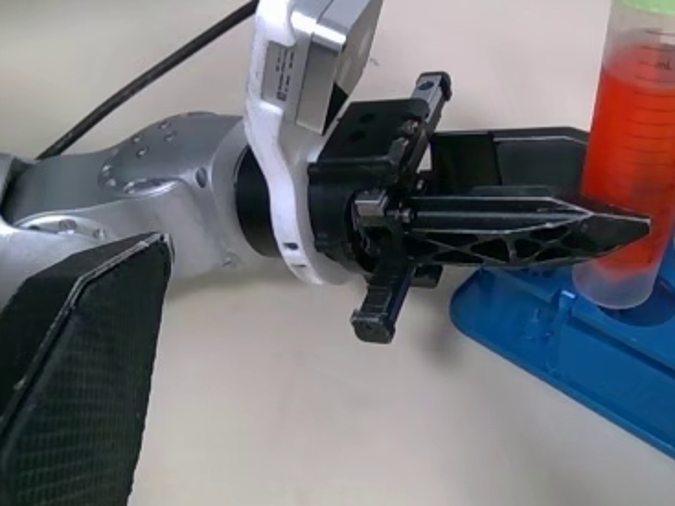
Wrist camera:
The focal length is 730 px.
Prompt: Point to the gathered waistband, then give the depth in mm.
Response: Not in the image.

Prompt: camera to the red tube distance pls
No need to be exact.
Response: Approx. 191 millimetres.

Prompt: i need the depth for pixel (672,70)
No need to be exact.
Response: Approx. 182 millimetres.

Prompt: Pixel (118,265) and pixel (567,216): distance? No need to be exact.
Response: Approx. 151 millimetres.

